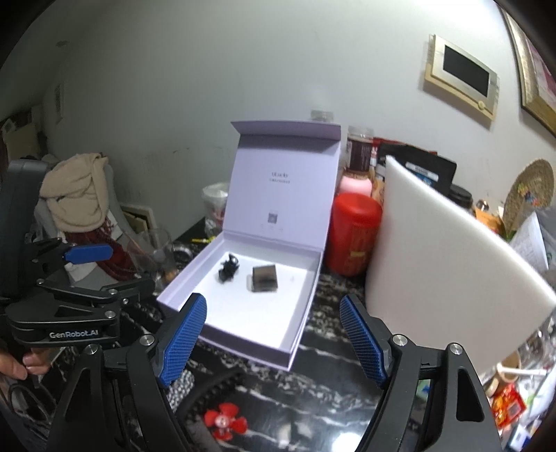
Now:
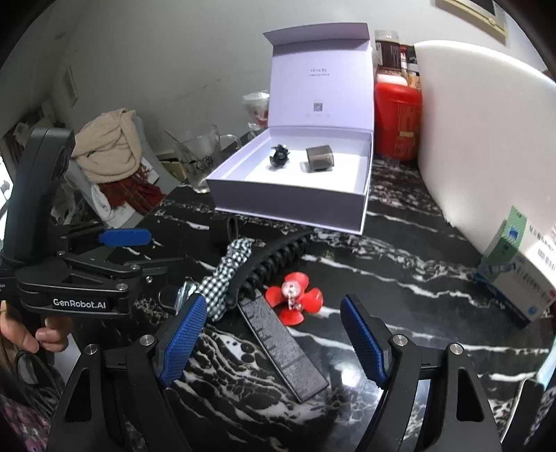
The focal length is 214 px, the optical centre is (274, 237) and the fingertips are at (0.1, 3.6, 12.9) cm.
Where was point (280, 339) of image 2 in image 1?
[213, 451]
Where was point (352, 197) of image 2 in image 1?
[279, 352]
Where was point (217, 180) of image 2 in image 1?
[163, 303]
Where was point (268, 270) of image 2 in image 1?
[205, 402]
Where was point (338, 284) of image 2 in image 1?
[262, 413]
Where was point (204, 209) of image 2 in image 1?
[157, 317]
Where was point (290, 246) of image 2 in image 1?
[224, 383]
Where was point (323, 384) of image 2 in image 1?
out of view
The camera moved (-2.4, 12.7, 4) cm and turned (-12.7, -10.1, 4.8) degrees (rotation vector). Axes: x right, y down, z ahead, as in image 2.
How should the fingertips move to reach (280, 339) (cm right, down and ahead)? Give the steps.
Match in image 1: (213, 451)
Lens distortion: too large to triangulate
Depth ≈ 16.0 cm
Right of the camera ≈ 0.5 cm
Down from the camera ≈ 8.3 cm
Offset = (right, down, depth) - fingertips = (0.5, 8.3, 16.0) - (0.1, 3.6, 12.9) = (0.4, 4.7, 3.1) cm
Would the fingertips close on that exact spot? no
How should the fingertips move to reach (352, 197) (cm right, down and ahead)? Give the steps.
Match in image 1: (279, 352)
Lens distortion: too large to triangulate
Depth ≈ 21.9 cm
Right of the camera ≈ 8.5 cm
Down from the camera ≈ -4.3 cm
Offset = (right, down, depth) - fingertips = (8.5, -4.3, 21.9) - (0.1, 3.6, 12.9) = (8.4, -7.9, 9.0) cm
Would the fingertips close on that exact spot? no
